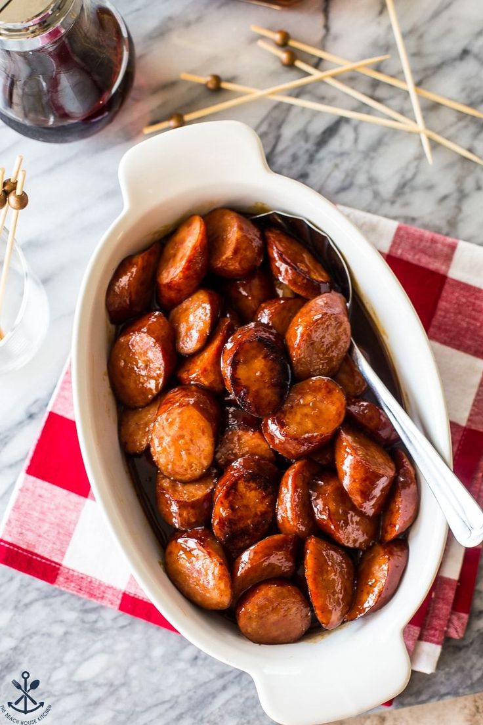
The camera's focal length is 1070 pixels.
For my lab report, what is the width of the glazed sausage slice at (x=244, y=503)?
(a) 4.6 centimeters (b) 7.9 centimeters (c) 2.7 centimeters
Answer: c
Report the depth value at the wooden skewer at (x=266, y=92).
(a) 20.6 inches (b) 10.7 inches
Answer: a
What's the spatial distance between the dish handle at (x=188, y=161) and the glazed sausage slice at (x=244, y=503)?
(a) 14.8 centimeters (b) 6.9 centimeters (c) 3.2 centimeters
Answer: a
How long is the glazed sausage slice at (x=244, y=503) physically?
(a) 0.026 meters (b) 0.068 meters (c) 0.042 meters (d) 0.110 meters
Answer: c
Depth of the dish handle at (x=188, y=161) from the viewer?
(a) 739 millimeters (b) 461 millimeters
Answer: b
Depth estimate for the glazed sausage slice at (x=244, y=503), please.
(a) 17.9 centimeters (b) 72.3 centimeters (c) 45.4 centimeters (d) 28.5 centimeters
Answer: c
